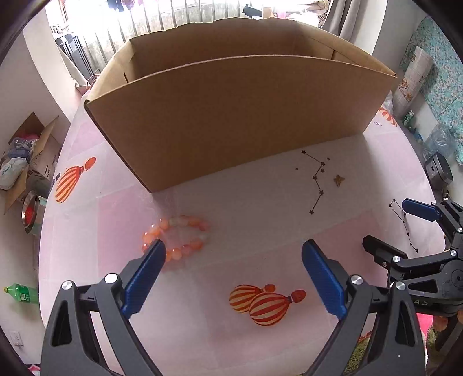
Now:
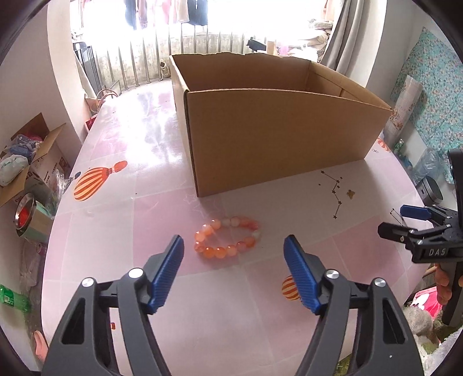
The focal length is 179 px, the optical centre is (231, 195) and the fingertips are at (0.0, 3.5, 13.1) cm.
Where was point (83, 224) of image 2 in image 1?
[62, 226]
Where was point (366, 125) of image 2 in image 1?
[363, 94]
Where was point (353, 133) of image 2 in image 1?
[346, 104]
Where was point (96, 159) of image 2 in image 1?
[72, 158]
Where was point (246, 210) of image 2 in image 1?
[197, 206]
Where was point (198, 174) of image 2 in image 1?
[138, 172]
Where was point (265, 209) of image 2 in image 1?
[220, 204]
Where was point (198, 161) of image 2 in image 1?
[134, 160]
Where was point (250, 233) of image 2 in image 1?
[198, 235]
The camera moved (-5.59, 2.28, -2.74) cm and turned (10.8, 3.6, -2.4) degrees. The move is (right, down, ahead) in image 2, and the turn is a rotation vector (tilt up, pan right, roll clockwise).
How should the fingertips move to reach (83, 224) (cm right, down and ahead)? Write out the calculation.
Same point in image 1: (62, 226)
Lens distortion: too large to triangulate
Depth by eye ≈ 15.5 cm
Right of the camera ≈ -17.4 cm
Down from the camera ≈ 3.4 cm
Offset = (right, down, depth) − fingertips = (-17.4, 3.4, 15.5) − (0.0, 3.5, 13.1) = (-17.4, -0.1, 2.4) cm
Between the fingers? no
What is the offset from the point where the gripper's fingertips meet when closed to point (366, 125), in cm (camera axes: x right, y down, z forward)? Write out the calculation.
Same point in image 1: (363, 94)
Lens distortion: too large to triangulate
Depth by eye ≈ 17.1 cm
Right of the camera ≈ 17.8 cm
Down from the camera ≈ -9.2 cm
Offset = (right, down, depth) − fingertips = (17.8, -9.2, 17.1) − (0.0, 3.5, 13.1) = (17.8, -12.7, 4.0) cm
Between the fingers? no
